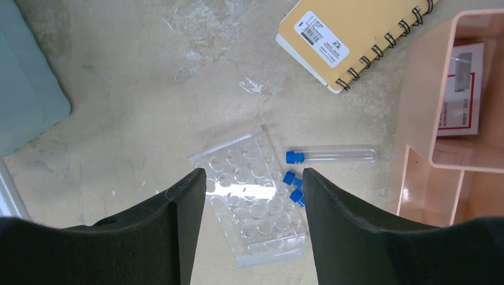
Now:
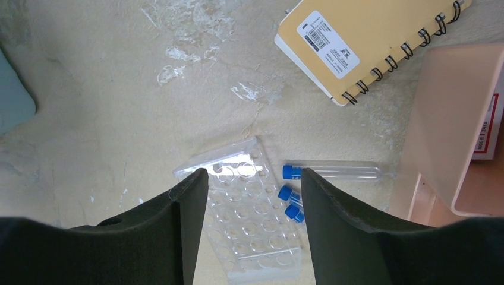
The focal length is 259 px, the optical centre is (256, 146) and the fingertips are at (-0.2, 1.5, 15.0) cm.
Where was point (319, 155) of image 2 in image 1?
[319, 141]
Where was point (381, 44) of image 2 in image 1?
[367, 35]
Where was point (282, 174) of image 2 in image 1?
[286, 160]
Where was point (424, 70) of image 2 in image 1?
[408, 57]
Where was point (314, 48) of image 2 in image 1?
[310, 42]
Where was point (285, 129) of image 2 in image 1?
[287, 117]
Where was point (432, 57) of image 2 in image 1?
[412, 44]
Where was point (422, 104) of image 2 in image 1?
[407, 85]
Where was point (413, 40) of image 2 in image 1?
[394, 30]
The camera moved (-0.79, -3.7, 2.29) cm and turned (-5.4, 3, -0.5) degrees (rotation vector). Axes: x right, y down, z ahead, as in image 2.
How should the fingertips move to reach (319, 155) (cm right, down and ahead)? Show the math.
Same point in image 1: (319, 141)
Lens distortion: small
With the camera's turn undone = (319, 141) rotated by (5.4, -3, 0.5) degrees = (305, 117)
Shift in y = 117 - 155 = -38 px
Pixels from centre = 117 - 146 = -29 px
Depth = (focal length * move down - pixels from centre * move ahead) / shift = (259 * (-3.7) - (-29) * 2.29) / (-38) = (-958.3 - (-66.41)) / (-38) = -891.89 / (-38) = 23.5 cm
Right of the camera = (x - centre x) * depth / focal length = (319 - 256) * 23.5 / 259 = 5.7 cm
Down from the camera = (y - centre y) * depth / focal length = (155 - 146) * 23.5 / 259 = 0.8 cm
Offset = (right, down, depth) - fingertips = (5.7, 0.8, 23.5) - (-0.2, 1.5, 15.0) = (5.9, -0.7, 8.5) cm
Would closing now pinch that exact spot? no
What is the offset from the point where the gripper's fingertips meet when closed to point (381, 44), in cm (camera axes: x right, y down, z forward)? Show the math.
Same point in image 1: (367, 35)
Lens distortion: small
With the camera's turn undone = (367, 35) rotated by (5.4, -3, 0.5) degrees = (357, 9)
Shift in y = 9 - 44 = -35 px
Pixels from centre = 9 - 146 = -137 px
Depth = (focal length * move down - pixels from centre * move ahead) / shift = (259 * (-3.7) - (-137) * 2.29) / (-35) = (-958.3 - (-313.73)) / (-35) = -644.57 / (-35) = 18.4 cm
Right of the camera ~ 9.0 cm
Down from the camera ~ -7.4 cm
Offset = (right, down, depth) - fingertips = (9.0, -7.4, 18.4) - (-0.2, 1.5, 15.0) = (9.2, -8.9, 3.4) cm
Would closing now pinch that exact spot? no
